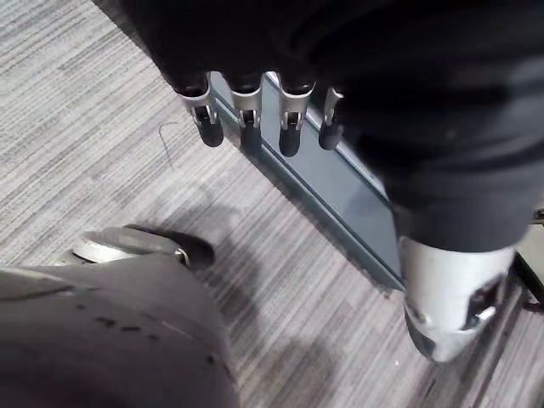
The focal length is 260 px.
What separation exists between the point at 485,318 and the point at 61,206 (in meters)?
0.564

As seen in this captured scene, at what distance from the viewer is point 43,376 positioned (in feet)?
0.239

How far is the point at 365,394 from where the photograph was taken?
1.852 feet

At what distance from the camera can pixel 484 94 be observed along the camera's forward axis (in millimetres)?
56

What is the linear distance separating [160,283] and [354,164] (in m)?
0.380

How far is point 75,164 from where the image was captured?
44.8 cm

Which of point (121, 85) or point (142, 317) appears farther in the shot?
point (121, 85)

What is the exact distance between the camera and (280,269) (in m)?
0.536

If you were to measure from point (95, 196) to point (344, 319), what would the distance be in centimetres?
55.0

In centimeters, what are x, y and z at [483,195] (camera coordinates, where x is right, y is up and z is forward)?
(5.6, 0.4, 7.1)

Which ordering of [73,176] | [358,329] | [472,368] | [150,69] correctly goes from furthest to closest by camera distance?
[472,368] > [358,329] > [150,69] > [73,176]

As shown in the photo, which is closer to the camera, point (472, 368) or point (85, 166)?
point (85, 166)

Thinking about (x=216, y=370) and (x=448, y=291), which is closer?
(x=448, y=291)

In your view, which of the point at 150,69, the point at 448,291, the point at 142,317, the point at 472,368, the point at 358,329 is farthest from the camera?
the point at 472,368

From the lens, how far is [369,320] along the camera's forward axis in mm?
586

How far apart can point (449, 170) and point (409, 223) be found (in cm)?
2.7

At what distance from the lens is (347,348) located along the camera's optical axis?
0.563 metres

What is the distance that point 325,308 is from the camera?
1.828 ft

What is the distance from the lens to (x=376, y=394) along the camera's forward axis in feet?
1.877

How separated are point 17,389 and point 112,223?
0.448 meters

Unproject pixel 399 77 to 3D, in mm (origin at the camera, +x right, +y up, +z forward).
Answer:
(29, 32, 62)

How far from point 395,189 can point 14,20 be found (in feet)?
2.315

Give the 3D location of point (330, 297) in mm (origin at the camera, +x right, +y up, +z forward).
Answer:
(111, -190, 563)
